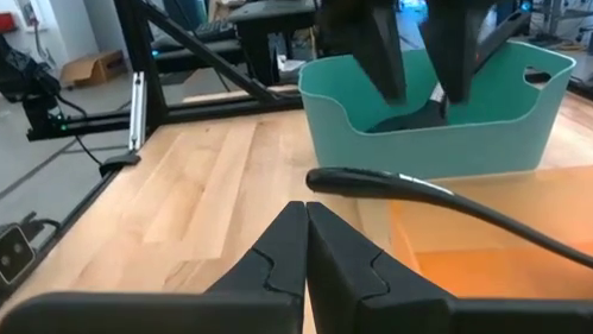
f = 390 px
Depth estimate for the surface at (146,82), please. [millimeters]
695 mm from the camera.
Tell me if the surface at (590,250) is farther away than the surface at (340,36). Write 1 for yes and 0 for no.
1
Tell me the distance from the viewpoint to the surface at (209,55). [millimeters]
695 mm from the camera.
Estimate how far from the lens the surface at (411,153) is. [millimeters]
About 403 mm.
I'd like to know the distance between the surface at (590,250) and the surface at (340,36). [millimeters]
Somewhere around 279 mm.
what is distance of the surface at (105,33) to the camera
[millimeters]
Around 4717 mm.
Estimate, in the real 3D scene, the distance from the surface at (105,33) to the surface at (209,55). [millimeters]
Just about 4866 mm.
